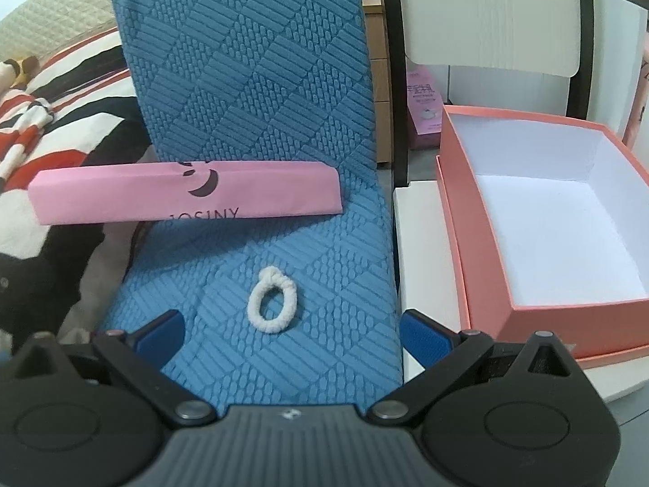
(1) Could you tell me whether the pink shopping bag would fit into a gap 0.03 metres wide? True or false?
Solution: False.
